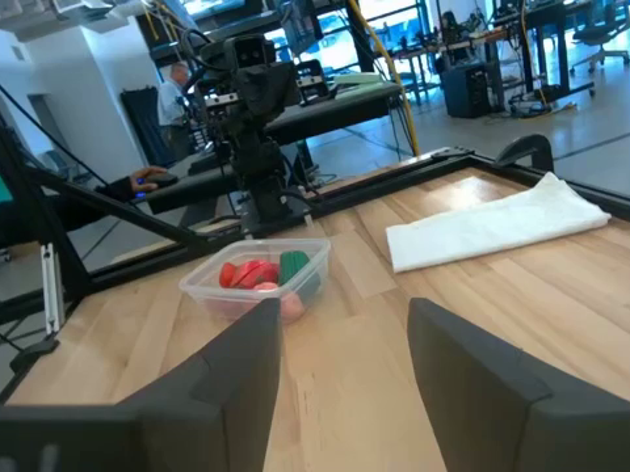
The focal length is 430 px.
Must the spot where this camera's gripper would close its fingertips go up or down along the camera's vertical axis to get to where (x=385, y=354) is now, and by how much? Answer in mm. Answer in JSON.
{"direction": "down", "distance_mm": 85}

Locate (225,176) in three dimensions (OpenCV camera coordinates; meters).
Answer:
(-0.230, -0.152, 1.085)

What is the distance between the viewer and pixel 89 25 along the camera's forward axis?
15.935 feet

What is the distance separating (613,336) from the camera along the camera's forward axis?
1.031 feet

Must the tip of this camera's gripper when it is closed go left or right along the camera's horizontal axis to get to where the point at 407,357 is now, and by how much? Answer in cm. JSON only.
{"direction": "right", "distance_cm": 6.9}

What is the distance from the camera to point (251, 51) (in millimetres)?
576

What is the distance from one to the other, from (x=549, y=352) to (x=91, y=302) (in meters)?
0.67

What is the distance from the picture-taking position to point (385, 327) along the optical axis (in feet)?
1.34

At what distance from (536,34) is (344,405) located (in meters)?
4.59

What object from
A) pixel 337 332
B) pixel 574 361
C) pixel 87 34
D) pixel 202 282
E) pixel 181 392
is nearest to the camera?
pixel 181 392

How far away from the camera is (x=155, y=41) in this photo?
16.376 ft

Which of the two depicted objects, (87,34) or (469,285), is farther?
(87,34)

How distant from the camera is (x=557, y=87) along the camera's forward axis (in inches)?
155.84

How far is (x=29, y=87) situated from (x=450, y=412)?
19.575ft

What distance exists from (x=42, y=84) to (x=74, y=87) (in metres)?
0.35

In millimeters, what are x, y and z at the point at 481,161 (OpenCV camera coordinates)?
(285, -127, 732)

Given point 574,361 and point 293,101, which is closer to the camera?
point 574,361

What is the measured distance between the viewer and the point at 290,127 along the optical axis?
3.346 feet

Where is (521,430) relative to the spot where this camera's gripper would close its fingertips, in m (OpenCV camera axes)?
(0.020, 0.009, -0.049)

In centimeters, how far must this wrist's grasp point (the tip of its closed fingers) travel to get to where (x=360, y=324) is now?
32.3

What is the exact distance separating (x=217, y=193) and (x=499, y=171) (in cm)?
69.5

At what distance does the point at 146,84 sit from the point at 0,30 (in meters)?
1.54

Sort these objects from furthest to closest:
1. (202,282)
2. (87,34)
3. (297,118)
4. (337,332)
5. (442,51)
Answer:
1. (87,34)
2. (442,51)
3. (297,118)
4. (202,282)
5. (337,332)

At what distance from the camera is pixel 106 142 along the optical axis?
5.20 metres

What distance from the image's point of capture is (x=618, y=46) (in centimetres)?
482.8

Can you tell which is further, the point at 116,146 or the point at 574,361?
the point at 116,146

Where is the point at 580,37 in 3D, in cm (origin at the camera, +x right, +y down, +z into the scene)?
(268.3, -200.7, 429.7)
